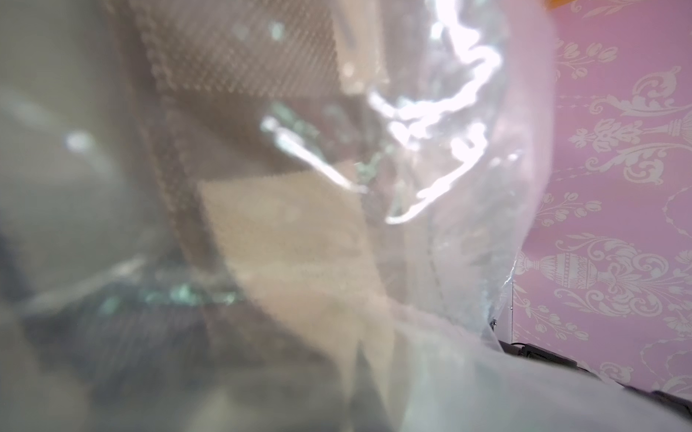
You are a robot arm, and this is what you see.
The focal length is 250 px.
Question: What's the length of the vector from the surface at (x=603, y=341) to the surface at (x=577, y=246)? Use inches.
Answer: 8.6 inches

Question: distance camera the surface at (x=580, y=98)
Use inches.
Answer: 19.3 inches

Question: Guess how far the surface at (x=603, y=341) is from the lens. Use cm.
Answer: 57.8 centimetres

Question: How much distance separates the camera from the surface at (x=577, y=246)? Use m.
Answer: 0.559 metres

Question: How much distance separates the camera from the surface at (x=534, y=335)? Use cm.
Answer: 67.4 centimetres

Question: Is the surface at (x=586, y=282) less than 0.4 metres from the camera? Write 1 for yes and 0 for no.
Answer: 0

